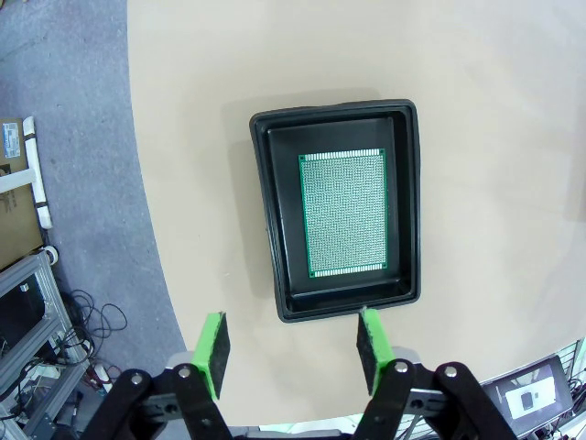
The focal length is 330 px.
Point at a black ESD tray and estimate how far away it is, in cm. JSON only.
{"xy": [287, 133], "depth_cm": 27.8}
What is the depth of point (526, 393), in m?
0.534
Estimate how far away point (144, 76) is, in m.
0.260
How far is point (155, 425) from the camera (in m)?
0.098
